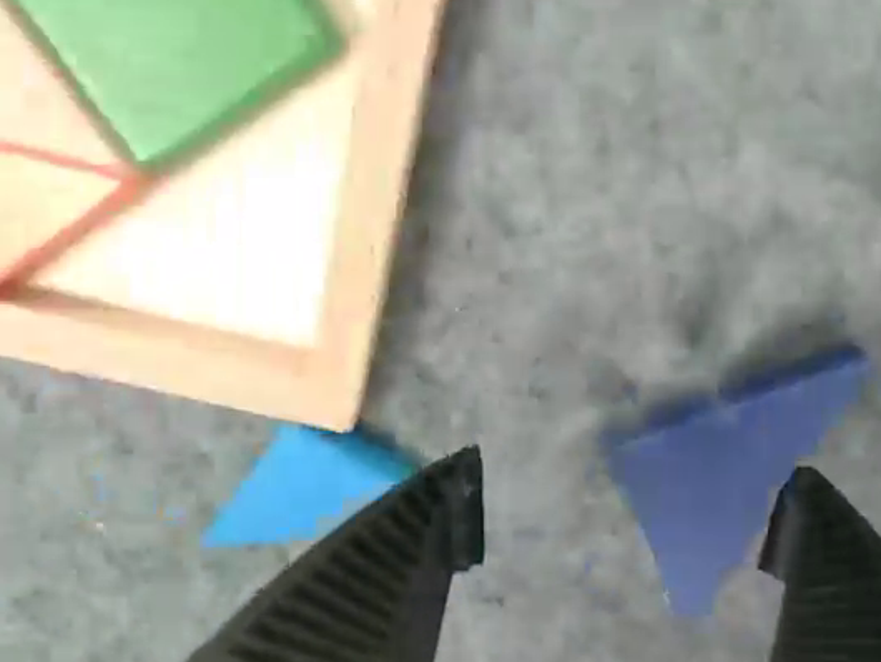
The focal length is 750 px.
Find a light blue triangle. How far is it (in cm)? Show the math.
Location: (316, 478)
Edge pixels: (208, 546), (368, 435)
Apparent size = sqrt((368 - 208)^2 + (546 - 435)^2) = 195 px
Real size: about 3.8 cm
Depth = focal length * real size / apparent size = 750 * 3.8 / 195 = 14.6 cm
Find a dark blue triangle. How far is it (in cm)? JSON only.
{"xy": [700, 471], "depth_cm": 14.2}
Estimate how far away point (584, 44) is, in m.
0.120
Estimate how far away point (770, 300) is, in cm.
13.6
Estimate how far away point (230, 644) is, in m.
0.085
